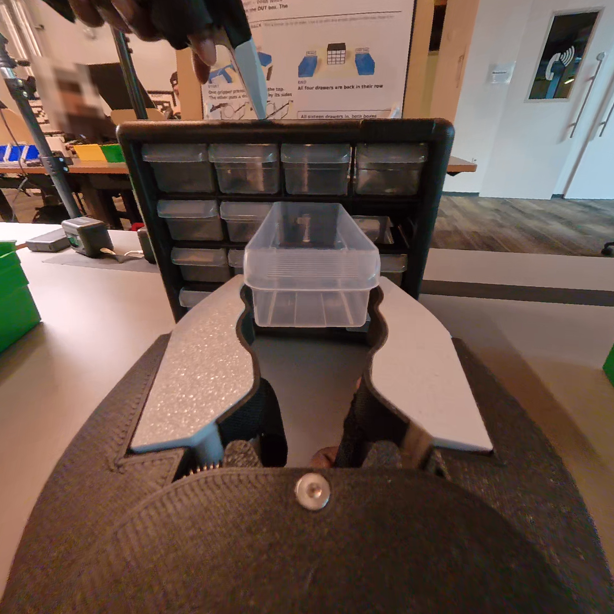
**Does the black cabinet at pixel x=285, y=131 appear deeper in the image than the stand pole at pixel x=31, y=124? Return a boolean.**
False

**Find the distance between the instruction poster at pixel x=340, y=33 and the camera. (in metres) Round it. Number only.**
0.34

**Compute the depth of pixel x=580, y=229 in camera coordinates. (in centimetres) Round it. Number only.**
278

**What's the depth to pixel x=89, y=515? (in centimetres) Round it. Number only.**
5

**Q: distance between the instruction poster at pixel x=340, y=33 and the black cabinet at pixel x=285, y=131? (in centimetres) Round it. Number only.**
25

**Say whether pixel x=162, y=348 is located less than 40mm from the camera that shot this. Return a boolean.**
False

